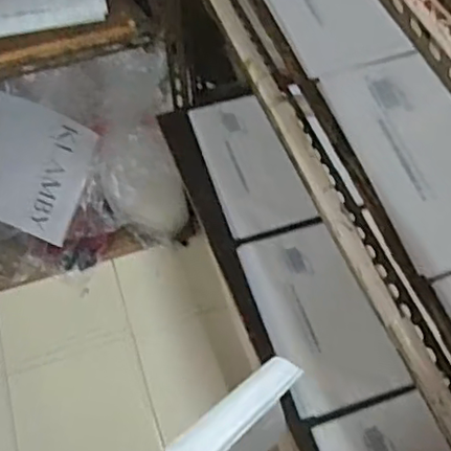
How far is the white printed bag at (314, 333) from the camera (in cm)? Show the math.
Endpoints: (292, 230), (360, 404)
Actual size ≈ 30.2 cm
Size in pixels = sqrt((360 - 292)^2 + (404 - 230)^2) = 187 px
Focal length ≈ 660 px
Depth = focal length * actual size / size in pixels = 660 * 30.2 / 187 = 106.6 cm
